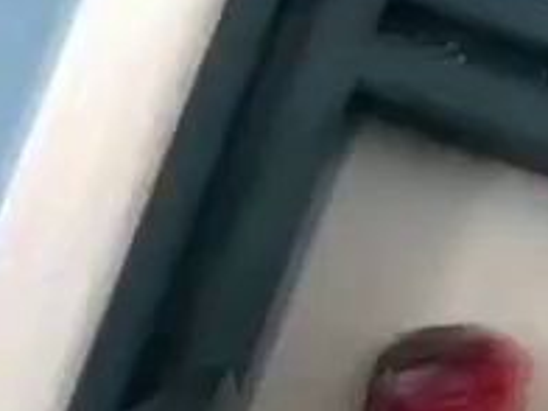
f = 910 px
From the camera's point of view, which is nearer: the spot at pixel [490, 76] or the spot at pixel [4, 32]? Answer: the spot at pixel [490, 76]
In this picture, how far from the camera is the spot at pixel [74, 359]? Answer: 125 mm
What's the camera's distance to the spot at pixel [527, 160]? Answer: 129 mm
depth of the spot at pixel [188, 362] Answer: 117 mm
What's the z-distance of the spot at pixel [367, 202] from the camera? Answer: 134 mm
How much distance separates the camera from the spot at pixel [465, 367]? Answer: 120 mm
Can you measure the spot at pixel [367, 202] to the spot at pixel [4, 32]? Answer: 66 mm
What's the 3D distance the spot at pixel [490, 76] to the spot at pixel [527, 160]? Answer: 19 mm
